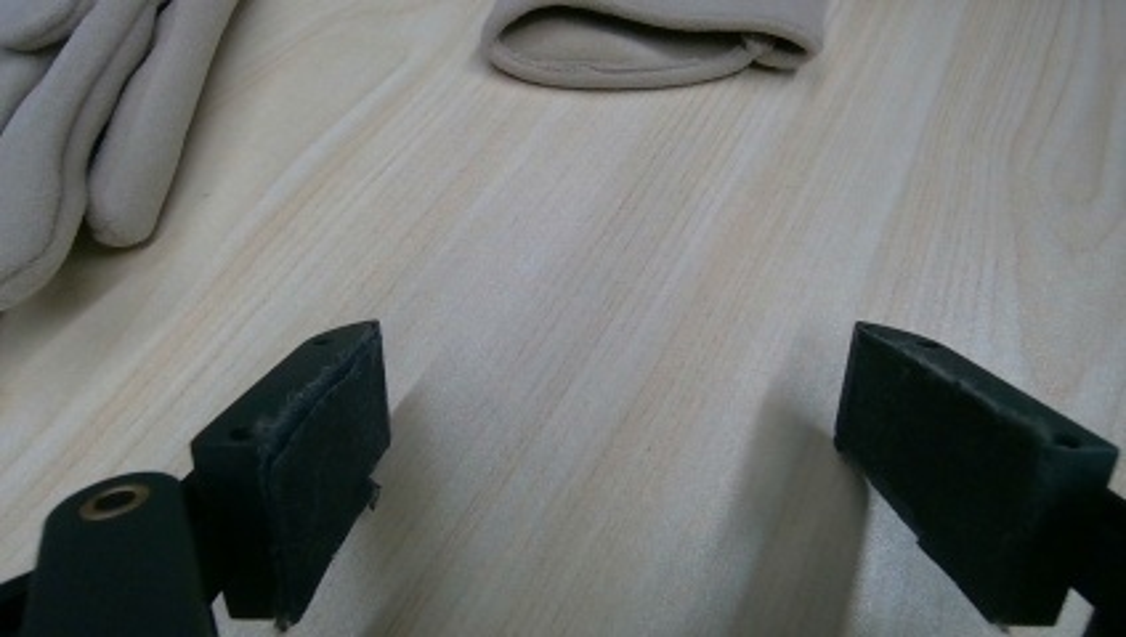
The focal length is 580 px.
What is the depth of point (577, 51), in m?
0.152
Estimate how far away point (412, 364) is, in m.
0.110
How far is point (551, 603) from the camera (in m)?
0.091
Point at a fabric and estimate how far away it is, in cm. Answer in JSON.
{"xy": [561, 43], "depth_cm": 15.3}
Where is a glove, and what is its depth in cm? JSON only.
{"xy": [104, 59], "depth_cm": 12.3}
